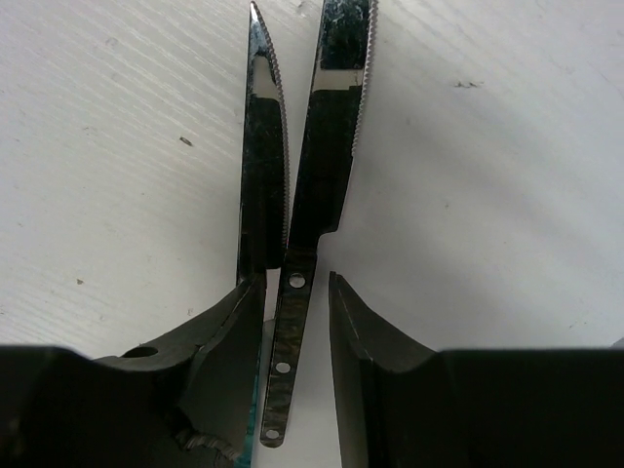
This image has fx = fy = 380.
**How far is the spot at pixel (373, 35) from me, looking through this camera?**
0.112 metres from the camera.

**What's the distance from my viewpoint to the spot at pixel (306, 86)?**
0.119 metres.

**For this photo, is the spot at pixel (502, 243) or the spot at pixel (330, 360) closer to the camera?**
the spot at pixel (502, 243)

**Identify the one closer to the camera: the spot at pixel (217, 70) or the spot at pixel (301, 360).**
The closer one is the spot at pixel (217, 70).

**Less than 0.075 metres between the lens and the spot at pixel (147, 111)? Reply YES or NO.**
NO

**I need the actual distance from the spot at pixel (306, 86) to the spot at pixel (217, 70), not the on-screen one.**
0.028 metres or so.

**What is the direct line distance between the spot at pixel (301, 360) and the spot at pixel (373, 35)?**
~0.134 metres

